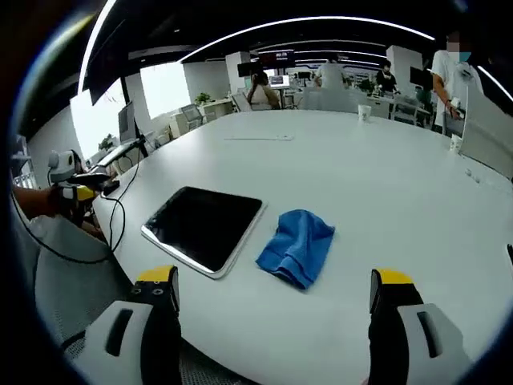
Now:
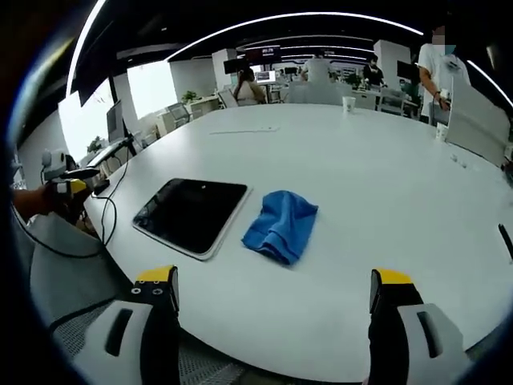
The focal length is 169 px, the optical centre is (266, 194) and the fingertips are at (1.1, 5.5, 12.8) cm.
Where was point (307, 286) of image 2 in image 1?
[320, 310]
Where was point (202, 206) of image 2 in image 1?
[215, 218]
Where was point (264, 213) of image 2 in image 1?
[280, 233]
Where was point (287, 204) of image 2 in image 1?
[304, 224]
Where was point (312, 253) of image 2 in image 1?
[327, 276]
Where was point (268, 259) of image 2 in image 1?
[283, 282]
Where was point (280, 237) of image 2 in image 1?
[296, 262]
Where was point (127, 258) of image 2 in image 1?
[135, 267]
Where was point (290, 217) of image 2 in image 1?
[307, 238]
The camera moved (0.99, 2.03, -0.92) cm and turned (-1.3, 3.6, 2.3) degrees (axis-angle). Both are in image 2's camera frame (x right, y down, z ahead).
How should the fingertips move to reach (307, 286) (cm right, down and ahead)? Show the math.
Match in image 1: (320, 310)
Lens distortion: too large to triangulate
Depth by eye ≈ 16.1 cm
Right of the camera ≈ 4.5 cm
Down from the camera ≈ 10.1 cm
From the fingertips = (right, down, depth) - fingertips = (4.5, 10.1, 16.1) - (1.1, 5.5, 12.8) = (3.4, 4.6, 3.3) cm
Between the fingers? no
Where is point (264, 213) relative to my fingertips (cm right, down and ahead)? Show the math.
Match in image 1: (280, 233)
Lens distortion: small
With the camera's turn undone = (280, 233) rotated by (1.3, -3.6, -2.3) degrees = (271, 228)
Parallax in y = 228 - 213 = 15 px
Pixels from centre = 228 - 194 = 34 px
Depth = (focal length · move down - pixels from centre · move ahead) / parallax = (169 · 2.03 - 34 · (-0.92)) / 15 = (343.07 - (-31.28)) / 15 = 374.35 / 15 = 25.0 cm
Right of the camera = (x - centre x) · depth / focal length = (264 - 266) · 25.0 / 169 = -0.3 cm
Down from the camera = (y - centre y) · depth / focal length = (213 - 194) · 25.0 / 169 = 2.8 cm
From the fingertips = (right, down, depth) - fingertips = (-0.3, 2.8, 25.0) - (1.1, 5.5, 12.8) = (-1.4, -2.7, 12.2) cm
Between the fingers? no
